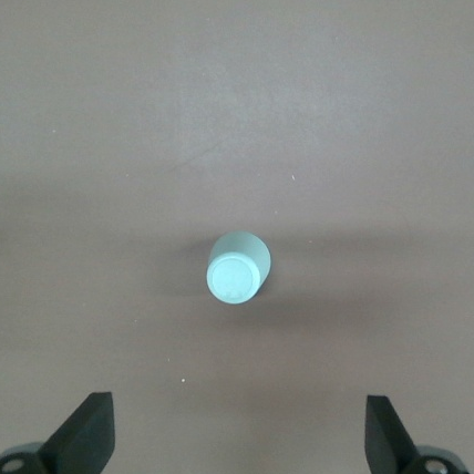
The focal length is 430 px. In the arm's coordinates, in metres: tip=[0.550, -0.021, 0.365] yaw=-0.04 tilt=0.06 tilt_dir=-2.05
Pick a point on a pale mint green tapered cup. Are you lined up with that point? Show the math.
Pale mint green tapered cup: pixel (239, 268)
Going straight down, the gripper lands at: (268, 249)
Offset right in the picture ≈ -0.027 m
Offset up in the picture ≈ -0.006 m
Picture right, in the arm's axes = (cos(yaw), sin(yaw)) = (cos(-0.04), sin(-0.04)) = (0.999, -0.040)
Picture up, in the arm's axes = (-sin(yaw), cos(yaw)) = (0.040, 0.999)
Move = offset right * picture right + offset up * picture up = -0.027 * (0.999, -0.040) + (-0.006) * (0.040, 0.999) = (-0.027, -0.005) m
Target = tip + move = (0.550, -0.021) + (-0.027, -0.005) = (0.523, -0.026) m
Distance to move = sqrt((-0.027)^2 + (-0.005)^2) = 0.027 m
Lined up (within 0.02 m)? 0.027 >= 0.02, so no
